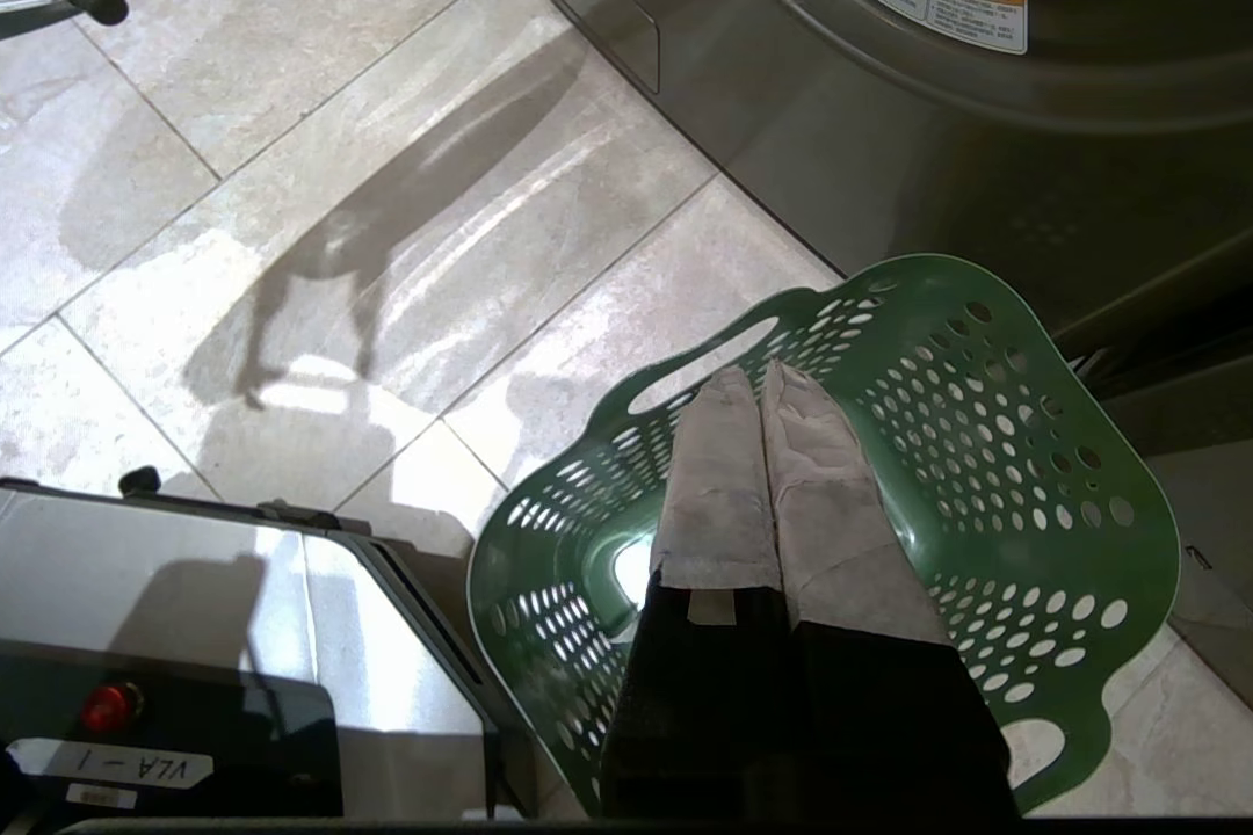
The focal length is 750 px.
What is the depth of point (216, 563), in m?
0.467
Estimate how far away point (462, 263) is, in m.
0.760
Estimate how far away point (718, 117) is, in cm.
67.4
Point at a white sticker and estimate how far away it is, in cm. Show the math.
Location: (50, 757)
Edges: (9, 754), (211, 773)
Apparent span = sqrt((211 - 9)**2 + (773 - 754)**2) = 203 px
Actual span ~ 11.9 cm
Distance from the camera = focal length * actual span / apparent span = 750 * 11.9 / 203 = 44.0 cm
